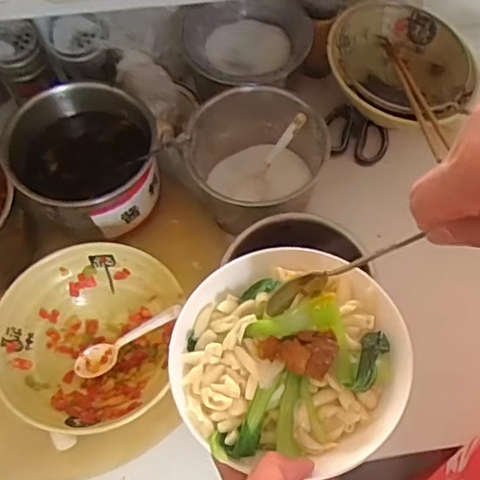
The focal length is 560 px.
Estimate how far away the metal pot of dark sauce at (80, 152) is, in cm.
60.5
